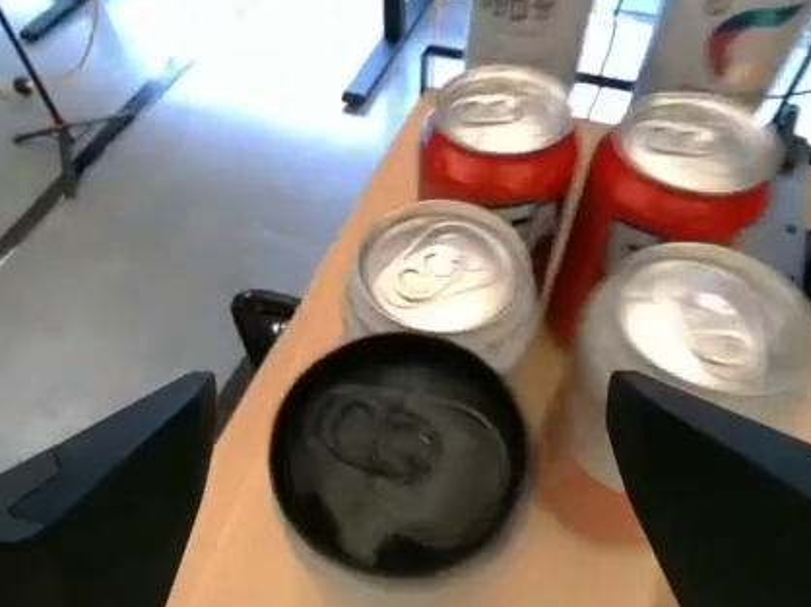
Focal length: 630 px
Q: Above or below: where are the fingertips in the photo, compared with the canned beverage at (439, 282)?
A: below
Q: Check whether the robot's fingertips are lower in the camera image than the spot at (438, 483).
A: no
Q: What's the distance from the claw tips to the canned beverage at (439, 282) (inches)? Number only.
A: 3.6
